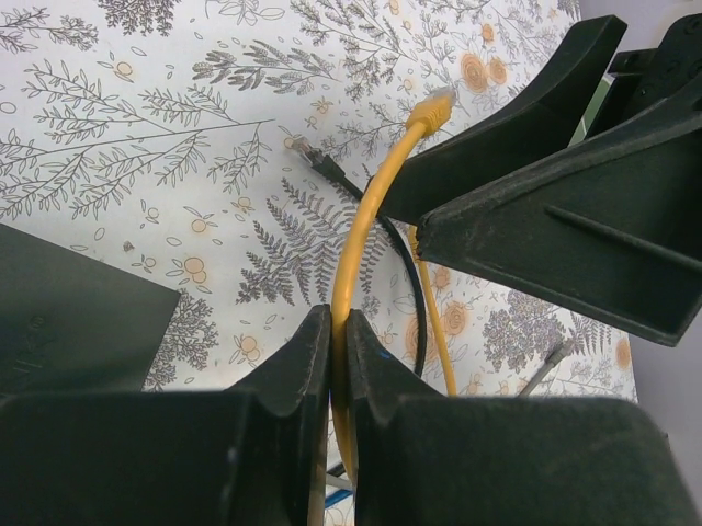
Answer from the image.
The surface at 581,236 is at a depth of 12 centimetres.
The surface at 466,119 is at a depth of 41 centimetres.
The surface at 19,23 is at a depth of 22 centimetres.
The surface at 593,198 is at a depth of 12 centimetres.
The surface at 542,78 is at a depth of 17 centimetres.
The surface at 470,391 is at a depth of 39 centimetres.
